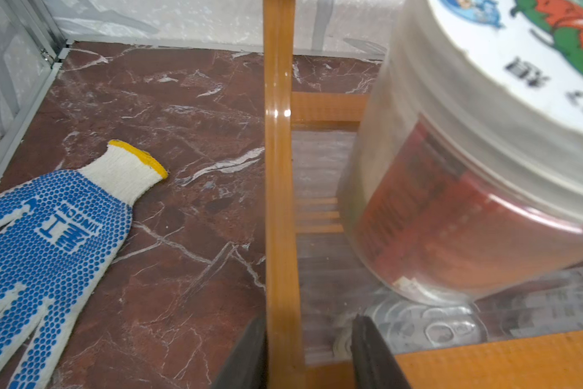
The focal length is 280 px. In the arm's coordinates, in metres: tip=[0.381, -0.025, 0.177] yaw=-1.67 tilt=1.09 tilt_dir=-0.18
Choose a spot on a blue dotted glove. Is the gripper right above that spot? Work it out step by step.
Blue dotted glove: pixel (18, 289)
Spot straight below the gripper: (279, 362)
Gap right in the picture ≈ -0.213 m
Gap up in the picture ≈ 0.046 m
Picture right, in the arm's axes = (cos(yaw), sin(yaw)) = (cos(-1.67), sin(-1.67)) = (-0.099, -0.995)
Picture up, in the arm's axes = (-sin(yaw), cos(yaw)) = (0.995, -0.099)
Move = gap right · picture right + gap up · picture up = -0.213 · (-0.099, -0.995) + 0.046 · (0.995, -0.099) = (0.067, 0.207) m
Goal = tip + move = (0.381, -0.025) + (0.067, 0.207) = (0.448, 0.182) m
Distance to move = √(0.067² + 0.207²) = 0.218 m
Lined up (within 0.02 m)? 0.218 ≥ 0.02, so no
